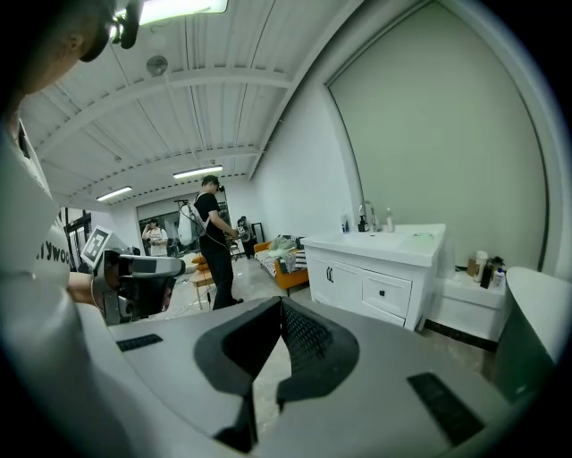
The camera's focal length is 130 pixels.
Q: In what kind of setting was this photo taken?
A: It was taken indoors, in a large room with white walls and a white ceiling with exposed beams.
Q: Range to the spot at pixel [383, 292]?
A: The spot at pixel [383, 292] sits about 0.60 metres away.
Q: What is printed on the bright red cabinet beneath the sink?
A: The cabinet beneath the sink is white, not red, and no print is visible on it.
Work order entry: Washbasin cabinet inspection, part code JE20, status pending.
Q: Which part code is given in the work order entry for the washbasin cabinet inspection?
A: The part code given in the work order entry is JE20.
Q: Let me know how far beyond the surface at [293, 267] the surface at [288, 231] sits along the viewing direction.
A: By about 1.20 metres.
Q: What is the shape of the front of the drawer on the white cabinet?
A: Rectangular.
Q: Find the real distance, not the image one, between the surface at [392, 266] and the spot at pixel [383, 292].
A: Somewhere around 0.17 metres.
